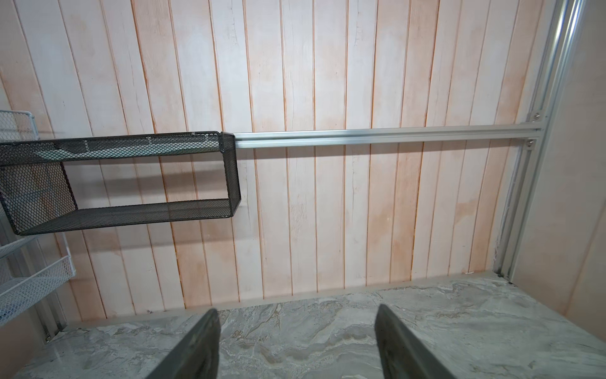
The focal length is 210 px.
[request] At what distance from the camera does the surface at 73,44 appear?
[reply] Roughly 387 millimetres.
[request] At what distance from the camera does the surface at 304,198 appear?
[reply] Roughly 509 millimetres.
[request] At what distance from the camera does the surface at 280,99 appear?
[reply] Roughly 452 millimetres.
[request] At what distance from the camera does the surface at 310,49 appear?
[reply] Roughly 435 millimetres.
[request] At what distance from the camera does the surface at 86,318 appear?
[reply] Roughly 509 millimetres.
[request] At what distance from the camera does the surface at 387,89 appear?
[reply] Roughly 473 millimetres.
